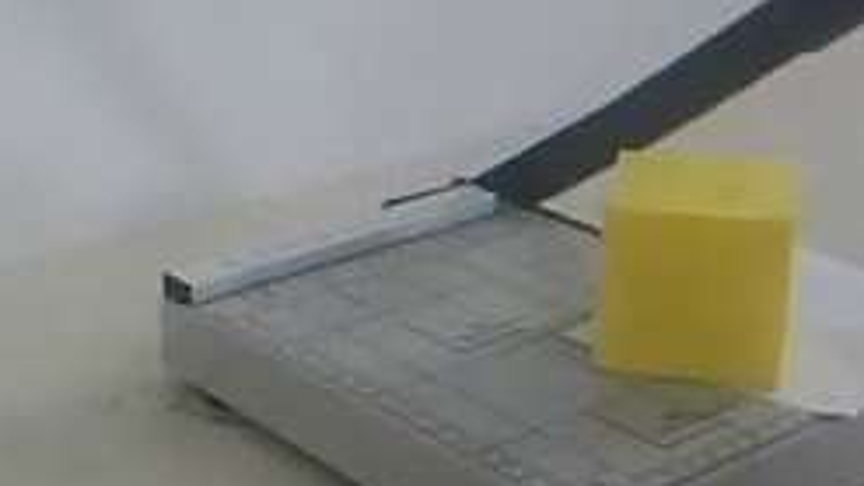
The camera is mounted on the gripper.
Q1. Guess how far the yellow cube is from the lens. Use cm.
A1. 55.5 centimeters.

Q2. Give your best guess for how wide the yellow cube is. Use cm.
A2. 5.9 centimeters.

Q3. How distant is the trimmer board at (397,344) from the yellow cube at (697,229) in cm?
A3. 11.4 centimeters.

